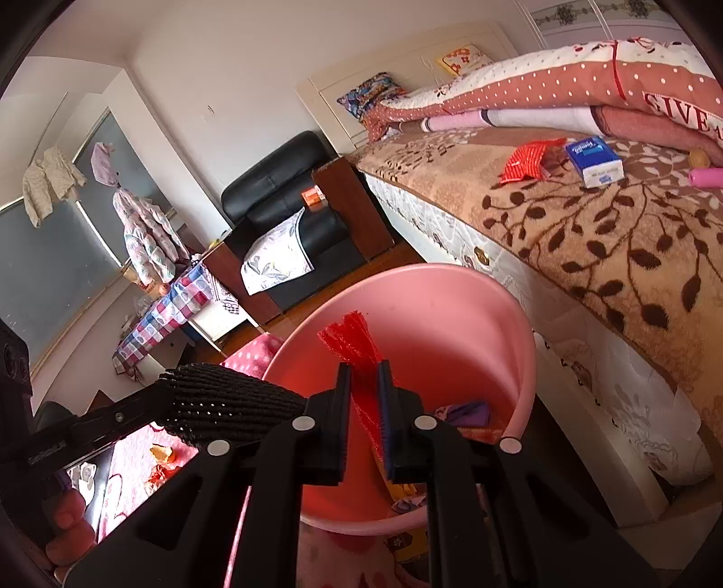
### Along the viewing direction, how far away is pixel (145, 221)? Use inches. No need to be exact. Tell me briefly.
The camera sees pixel (145, 221) at a depth of 55in.

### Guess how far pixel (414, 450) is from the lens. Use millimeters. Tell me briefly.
Pixel (414, 450) lies at roughly 70mm from the camera.

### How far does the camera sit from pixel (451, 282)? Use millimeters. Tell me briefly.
In camera coordinates, pixel (451, 282) has a depth of 230mm.

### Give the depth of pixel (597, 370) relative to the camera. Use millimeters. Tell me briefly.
Looking through the camera, pixel (597, 370) is about 210mm away.

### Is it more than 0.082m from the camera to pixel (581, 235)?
yes

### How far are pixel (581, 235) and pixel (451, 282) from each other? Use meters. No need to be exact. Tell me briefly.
A string stretched from pixel (581, 235) to pixel (451, 282) would measure 0.14m.

